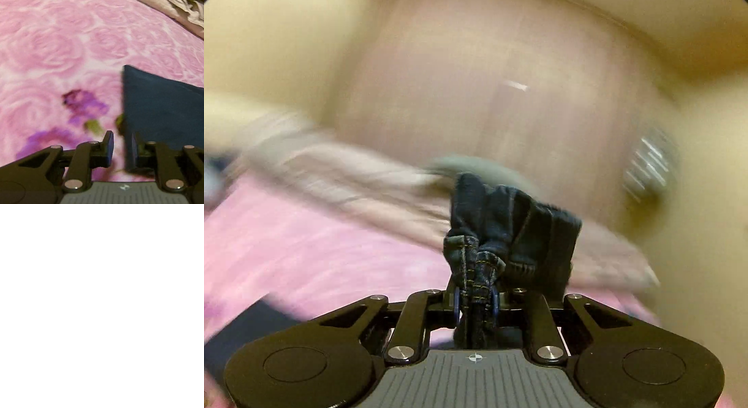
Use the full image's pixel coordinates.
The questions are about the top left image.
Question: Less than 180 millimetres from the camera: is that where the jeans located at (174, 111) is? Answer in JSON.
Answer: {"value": false}

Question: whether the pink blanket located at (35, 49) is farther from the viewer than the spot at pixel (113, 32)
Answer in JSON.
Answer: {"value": false}

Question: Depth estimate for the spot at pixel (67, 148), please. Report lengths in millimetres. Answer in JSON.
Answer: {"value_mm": 179}

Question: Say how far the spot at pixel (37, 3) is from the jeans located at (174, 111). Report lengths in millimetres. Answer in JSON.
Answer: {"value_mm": 364}

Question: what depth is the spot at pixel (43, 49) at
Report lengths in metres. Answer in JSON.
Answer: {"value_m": 0.252}

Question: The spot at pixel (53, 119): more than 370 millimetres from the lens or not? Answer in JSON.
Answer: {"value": false}

